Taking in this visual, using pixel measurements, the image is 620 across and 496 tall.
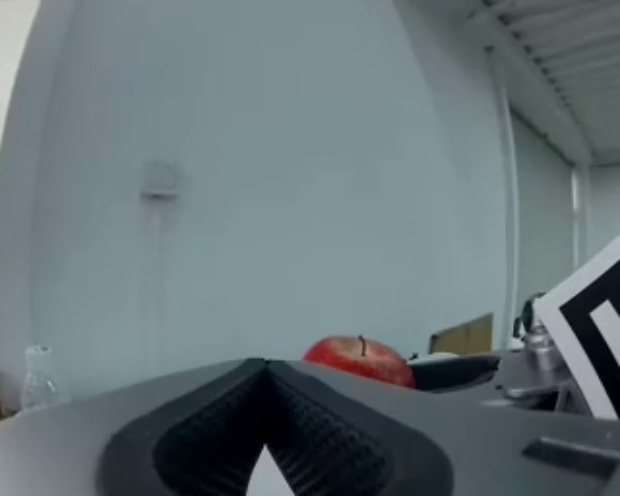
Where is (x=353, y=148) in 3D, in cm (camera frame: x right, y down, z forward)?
(14.5, -31.7, 90.9)

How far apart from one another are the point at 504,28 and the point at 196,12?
215.4 centimetres

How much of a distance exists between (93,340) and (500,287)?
1.93 m

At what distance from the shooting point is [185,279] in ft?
2.11

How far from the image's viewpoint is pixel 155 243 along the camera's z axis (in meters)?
0.60

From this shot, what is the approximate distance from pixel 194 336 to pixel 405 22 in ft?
4.85

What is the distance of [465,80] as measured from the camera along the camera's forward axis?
1.38 meters

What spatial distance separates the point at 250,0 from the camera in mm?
681

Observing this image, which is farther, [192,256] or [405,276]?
[405,276]

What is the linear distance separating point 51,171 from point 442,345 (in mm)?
1471

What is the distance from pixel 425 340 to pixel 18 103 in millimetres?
1500

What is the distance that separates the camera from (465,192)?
52.35 inches

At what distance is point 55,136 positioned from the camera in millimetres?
453

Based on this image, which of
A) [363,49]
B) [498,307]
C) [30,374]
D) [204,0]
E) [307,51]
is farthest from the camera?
[498,307]

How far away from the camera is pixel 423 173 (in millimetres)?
1121

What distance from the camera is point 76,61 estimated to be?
1.488 feet

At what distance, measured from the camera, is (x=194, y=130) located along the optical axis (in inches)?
24.79

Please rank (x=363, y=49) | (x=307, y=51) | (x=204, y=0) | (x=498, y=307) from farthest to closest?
(x=498, y=307), (x=363, y=49), (x=307, y=51), (x=204, y=0)

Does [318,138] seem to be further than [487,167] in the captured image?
No

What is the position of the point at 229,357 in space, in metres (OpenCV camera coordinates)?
(-0.197, 0.282, 0.708)

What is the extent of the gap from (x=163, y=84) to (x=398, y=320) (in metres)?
1.06

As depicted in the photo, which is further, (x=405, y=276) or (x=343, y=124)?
(x=405, y=276)

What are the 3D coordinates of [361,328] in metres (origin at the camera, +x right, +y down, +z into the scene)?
(0.170, 0.263, 0.959)
